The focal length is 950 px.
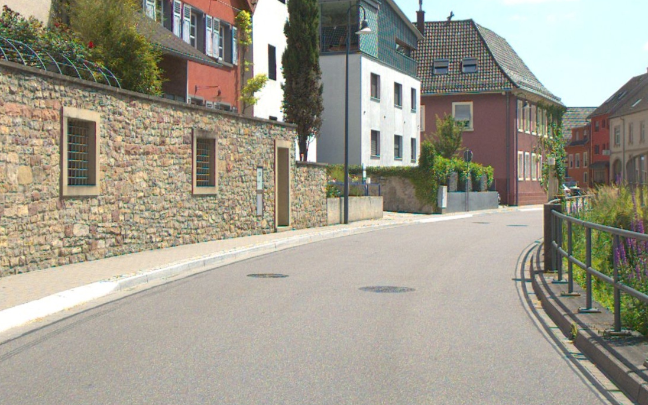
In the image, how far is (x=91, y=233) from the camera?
16.4 metres

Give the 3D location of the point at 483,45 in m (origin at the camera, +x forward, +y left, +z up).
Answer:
(66.35, -11.08, 10.42)

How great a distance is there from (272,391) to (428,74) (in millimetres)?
59671

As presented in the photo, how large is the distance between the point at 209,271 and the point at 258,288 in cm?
271

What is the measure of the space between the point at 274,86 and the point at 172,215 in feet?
48.7

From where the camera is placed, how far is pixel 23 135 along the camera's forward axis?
1408cm

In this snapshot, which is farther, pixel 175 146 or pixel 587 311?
pixel 175 146

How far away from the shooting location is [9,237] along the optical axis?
1374 centimetres

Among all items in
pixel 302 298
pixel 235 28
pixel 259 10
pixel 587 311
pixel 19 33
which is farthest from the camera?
pixel 259 10

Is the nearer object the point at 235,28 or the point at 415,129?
the point at 235,28

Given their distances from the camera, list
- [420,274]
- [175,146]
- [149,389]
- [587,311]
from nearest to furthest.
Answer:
[149,389], [587,311], [420,274], [175,146]

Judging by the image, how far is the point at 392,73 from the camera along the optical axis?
53.4 meters

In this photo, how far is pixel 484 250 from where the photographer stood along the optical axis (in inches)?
903

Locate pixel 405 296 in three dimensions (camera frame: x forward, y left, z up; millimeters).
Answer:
(13444, -1149, -1257)

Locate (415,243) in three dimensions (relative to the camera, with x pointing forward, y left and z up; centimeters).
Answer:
(2504, -238, -102)

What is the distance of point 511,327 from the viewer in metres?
10.8

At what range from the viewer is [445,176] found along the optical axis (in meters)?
47.2

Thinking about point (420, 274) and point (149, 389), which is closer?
point (149, 389)

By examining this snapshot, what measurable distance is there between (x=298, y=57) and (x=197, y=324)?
2010cm

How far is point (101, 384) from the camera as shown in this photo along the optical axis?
7271 millimetres

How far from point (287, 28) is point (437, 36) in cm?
3938

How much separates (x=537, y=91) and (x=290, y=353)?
6286 cm

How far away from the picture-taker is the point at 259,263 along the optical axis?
18.1m
